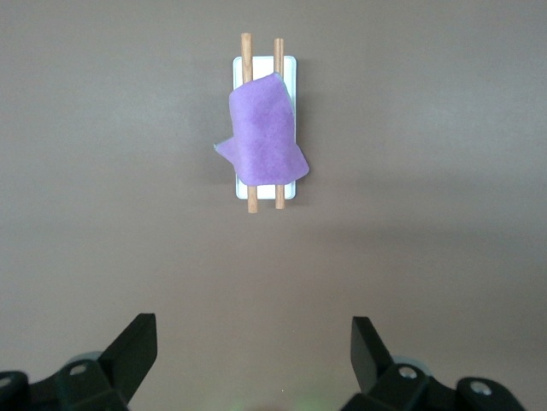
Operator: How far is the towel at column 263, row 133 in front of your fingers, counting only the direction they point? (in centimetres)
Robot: 29.8 cm
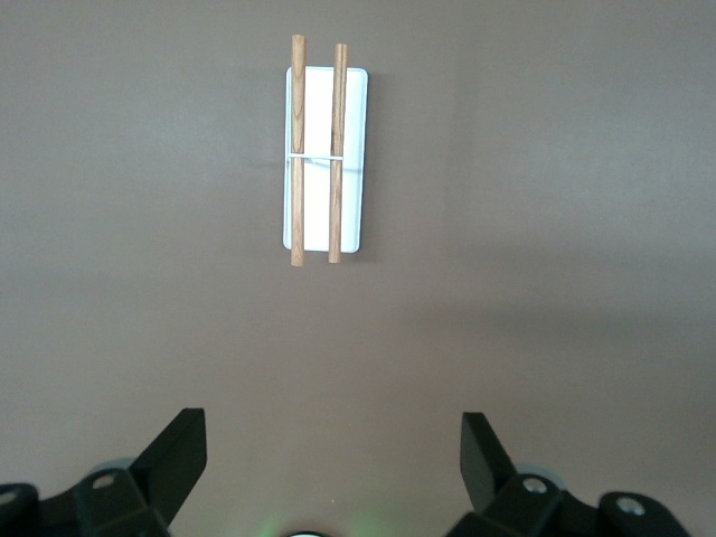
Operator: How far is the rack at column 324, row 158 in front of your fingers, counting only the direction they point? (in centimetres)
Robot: 34.1 cm
